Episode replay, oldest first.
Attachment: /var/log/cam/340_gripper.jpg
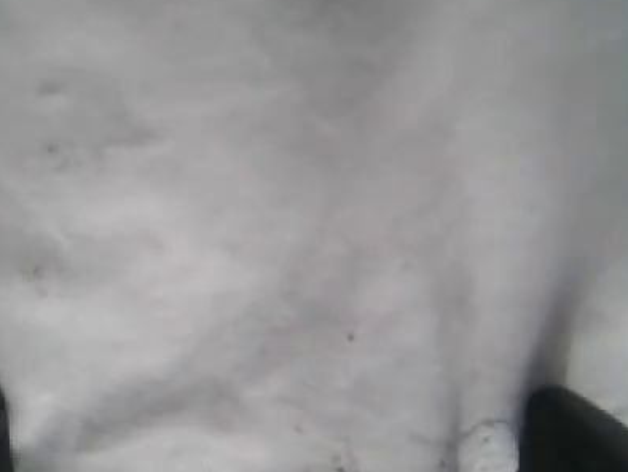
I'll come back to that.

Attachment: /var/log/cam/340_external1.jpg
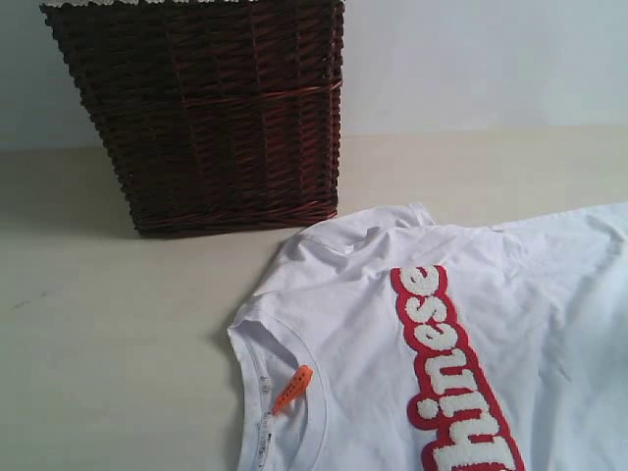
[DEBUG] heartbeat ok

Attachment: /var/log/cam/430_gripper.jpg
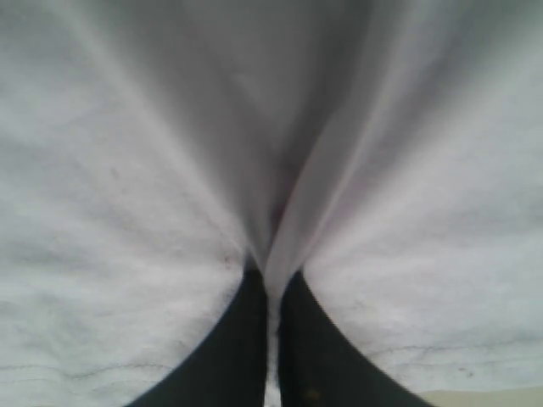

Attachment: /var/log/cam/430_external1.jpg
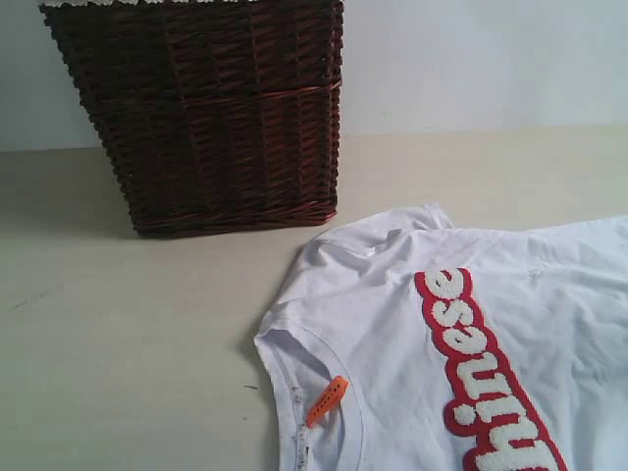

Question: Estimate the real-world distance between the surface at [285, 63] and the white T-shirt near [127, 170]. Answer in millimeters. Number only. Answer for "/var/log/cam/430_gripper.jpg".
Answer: 44

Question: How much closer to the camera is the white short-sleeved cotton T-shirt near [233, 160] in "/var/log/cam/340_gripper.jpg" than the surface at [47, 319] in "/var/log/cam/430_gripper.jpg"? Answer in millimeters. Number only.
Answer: 25

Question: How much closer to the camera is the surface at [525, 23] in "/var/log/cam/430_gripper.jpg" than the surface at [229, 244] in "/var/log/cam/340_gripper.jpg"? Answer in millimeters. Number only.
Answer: 26

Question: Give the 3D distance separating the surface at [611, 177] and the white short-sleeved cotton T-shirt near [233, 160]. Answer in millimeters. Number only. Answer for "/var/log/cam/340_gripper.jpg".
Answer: 50

